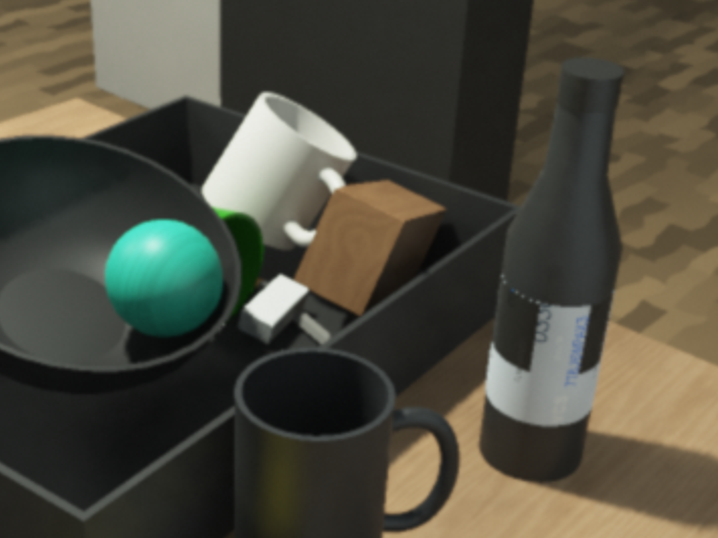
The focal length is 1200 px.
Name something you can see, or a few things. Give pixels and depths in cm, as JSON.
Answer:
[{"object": "bottle", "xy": [557, 290], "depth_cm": 61.0}, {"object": "block", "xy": [369, 243], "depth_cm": 71.1}, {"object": "mug", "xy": [280, 170], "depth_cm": 78.8}, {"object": "bowl", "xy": [47, 255], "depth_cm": 73.2}]

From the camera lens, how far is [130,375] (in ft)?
2.034

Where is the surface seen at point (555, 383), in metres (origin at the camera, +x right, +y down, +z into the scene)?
(0.104, 0.061, 0.637)

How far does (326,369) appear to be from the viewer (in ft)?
1.907

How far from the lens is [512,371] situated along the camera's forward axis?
0.644 metres

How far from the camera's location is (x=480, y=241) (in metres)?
0.763

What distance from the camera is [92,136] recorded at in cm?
86.9

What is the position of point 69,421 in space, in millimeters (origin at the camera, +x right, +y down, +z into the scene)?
(-168, 88, 690)

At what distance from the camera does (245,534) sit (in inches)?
22.11

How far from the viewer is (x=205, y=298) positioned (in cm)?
67.1

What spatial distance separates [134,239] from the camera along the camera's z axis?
66.7 cm
